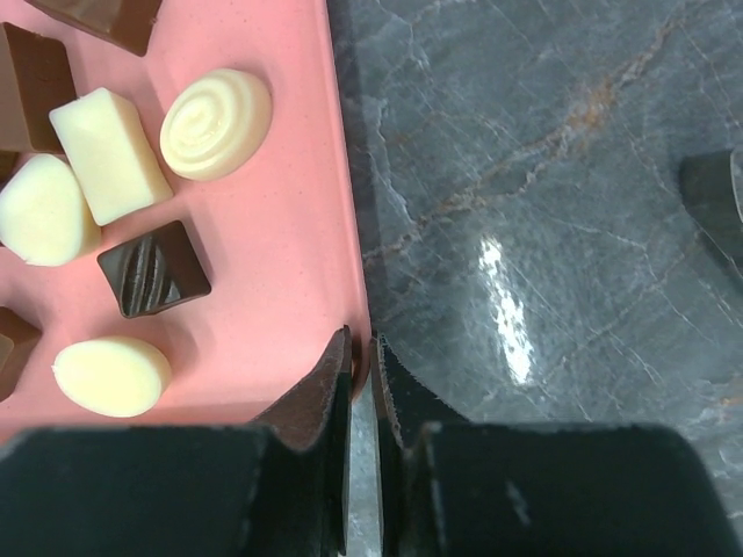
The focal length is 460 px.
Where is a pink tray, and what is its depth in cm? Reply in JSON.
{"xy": [272, 226], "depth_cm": 14.6}
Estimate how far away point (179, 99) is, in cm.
13.3
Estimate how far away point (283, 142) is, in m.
0.141
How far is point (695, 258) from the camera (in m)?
0.137
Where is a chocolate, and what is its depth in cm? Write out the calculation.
Position in the image: (153, 272)
Opposite edges: (114, 291), (195, 255)
Size in pixels = √((195 - 114)² + (291 - 255)²) = 89 px
True size ≈ 2.7 cm
Depth = focal length × true size / size in pixels = 460 × 2.7 / 89 = 14.0 cm
